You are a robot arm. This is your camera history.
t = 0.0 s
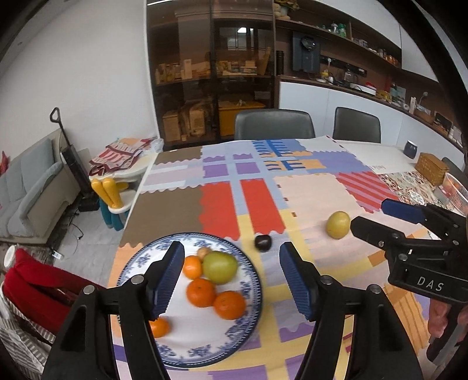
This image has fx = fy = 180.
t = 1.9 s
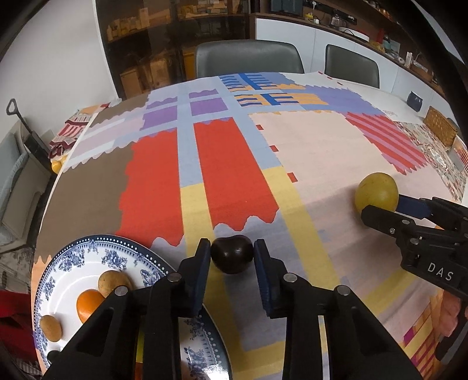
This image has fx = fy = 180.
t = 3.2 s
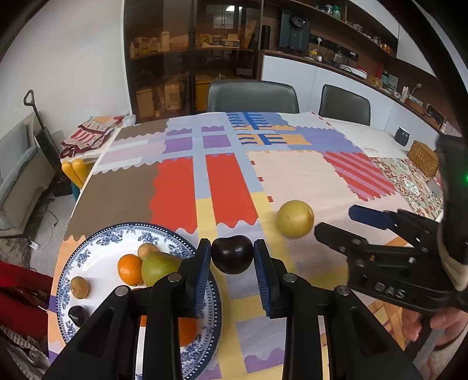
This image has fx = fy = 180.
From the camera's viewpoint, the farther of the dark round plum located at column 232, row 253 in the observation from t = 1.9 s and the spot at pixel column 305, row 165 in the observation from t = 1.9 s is the spot at pixel column 305, row 165 in the observation from t = 1.9 s.
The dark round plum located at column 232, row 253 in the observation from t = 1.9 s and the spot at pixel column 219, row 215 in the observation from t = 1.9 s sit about 5 centimetres from each other.
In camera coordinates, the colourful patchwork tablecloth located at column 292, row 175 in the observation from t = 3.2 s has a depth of 33 centimetres.
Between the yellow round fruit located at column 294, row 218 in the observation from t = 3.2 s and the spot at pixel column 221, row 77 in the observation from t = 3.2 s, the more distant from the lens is the spot at pixel column 221, row 77 in the observation from t = 3.2 s.
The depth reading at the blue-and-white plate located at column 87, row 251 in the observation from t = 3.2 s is 18 centimetres.
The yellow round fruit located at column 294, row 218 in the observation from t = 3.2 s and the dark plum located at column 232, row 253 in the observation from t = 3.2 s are 12 centimetres apart.
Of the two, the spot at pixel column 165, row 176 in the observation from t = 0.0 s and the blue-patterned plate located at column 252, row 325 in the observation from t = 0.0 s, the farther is the spot at pixel column 165, row 176 in the observation from t = 0.0 s.
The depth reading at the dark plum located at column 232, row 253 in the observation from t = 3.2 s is 11 centimetres.
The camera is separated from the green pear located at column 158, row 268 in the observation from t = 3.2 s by 15 centimetres.
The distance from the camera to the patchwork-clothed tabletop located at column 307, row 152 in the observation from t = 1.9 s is 20 centimetres.
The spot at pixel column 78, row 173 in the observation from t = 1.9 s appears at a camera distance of 21 centimetres.
